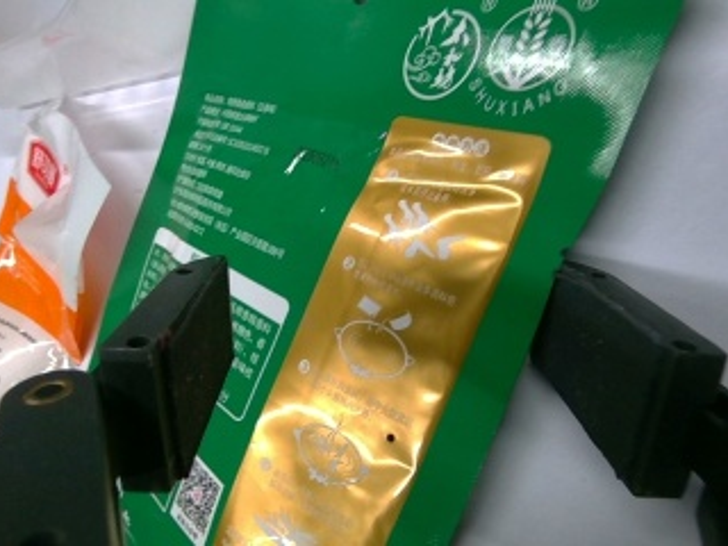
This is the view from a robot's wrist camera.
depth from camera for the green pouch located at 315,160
Approximately 14.0 centimetres.

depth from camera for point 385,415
Approximately 11.4 centimetres.

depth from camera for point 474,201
Approximately 11.2 centimetres.

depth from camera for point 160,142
Approximately 20.7 centimetres.

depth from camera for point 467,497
Approximately 10.6 centimetres.

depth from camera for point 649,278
Approximately 9.7 centimetres.

